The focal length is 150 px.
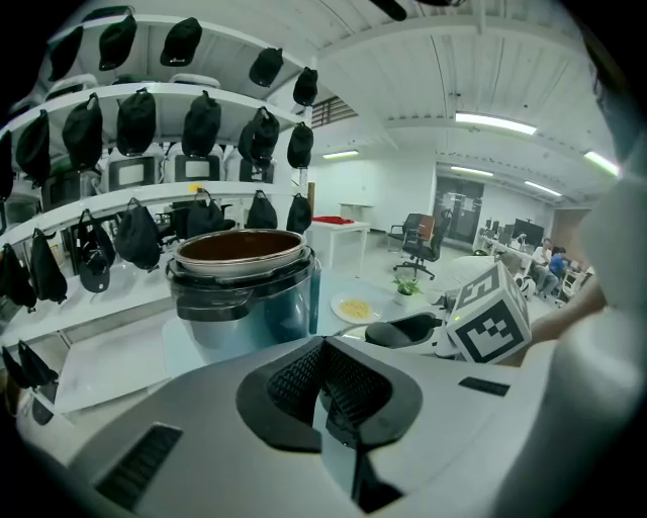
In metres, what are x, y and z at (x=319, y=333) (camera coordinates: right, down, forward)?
(-0.003, 0.168, 0.337)

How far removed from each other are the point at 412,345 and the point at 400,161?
4632 millimetres

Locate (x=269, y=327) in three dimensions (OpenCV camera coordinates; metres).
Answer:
(-0.066, 0.085, 0.182)

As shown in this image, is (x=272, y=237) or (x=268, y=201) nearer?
(x=272, y=237)

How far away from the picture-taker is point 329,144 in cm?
391.8

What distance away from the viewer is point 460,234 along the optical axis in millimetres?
3656

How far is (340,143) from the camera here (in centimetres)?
375.4

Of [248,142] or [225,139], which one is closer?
[248,142]

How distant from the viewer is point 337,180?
172.45 inches

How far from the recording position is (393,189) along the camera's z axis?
143.17 inches

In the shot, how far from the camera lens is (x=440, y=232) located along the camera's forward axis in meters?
1.918

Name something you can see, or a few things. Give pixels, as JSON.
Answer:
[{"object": "lid", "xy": [356, 332]}]

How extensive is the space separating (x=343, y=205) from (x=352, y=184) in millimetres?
718

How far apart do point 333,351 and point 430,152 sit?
4843 mm

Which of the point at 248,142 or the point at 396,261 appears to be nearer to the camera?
the point at 248,142

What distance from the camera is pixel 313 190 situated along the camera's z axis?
4.074 m

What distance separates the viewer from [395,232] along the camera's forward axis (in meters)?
3.618

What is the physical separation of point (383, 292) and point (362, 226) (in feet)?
4.443
